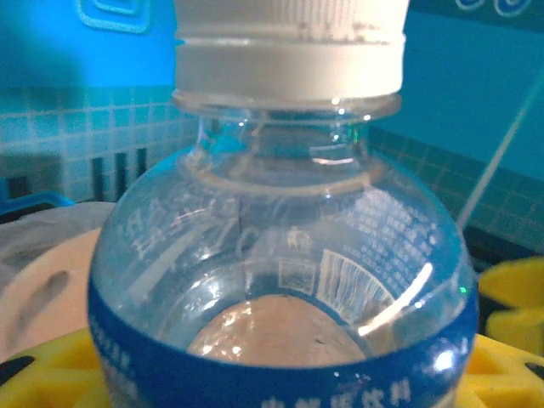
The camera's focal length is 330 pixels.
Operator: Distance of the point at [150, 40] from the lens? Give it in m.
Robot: It's 0.501 metres away.
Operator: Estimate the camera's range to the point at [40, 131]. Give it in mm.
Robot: I'd estimate 419 millimetres.
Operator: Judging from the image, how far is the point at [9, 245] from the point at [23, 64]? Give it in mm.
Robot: approx 231 millimetres
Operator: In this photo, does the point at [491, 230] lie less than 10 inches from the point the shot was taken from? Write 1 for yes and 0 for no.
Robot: 0
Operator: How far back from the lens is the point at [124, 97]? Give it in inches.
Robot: About 19.8 inches from the camera.
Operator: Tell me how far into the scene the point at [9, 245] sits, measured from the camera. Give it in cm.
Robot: Estimated at 27.1 centimetres.
